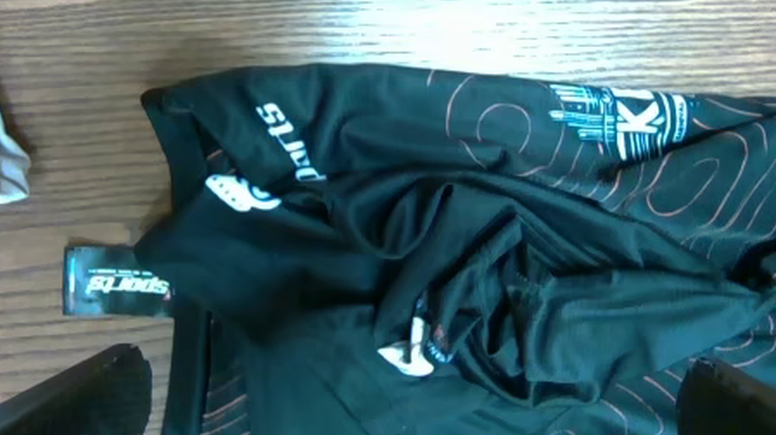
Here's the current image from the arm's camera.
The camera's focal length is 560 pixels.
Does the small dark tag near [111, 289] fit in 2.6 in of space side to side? yes
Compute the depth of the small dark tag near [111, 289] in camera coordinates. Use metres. 0.236 m
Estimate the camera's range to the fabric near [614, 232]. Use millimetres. 248 mm
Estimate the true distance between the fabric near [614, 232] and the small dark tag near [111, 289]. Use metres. 0.218 m
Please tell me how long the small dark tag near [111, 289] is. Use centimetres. 4.1 cm
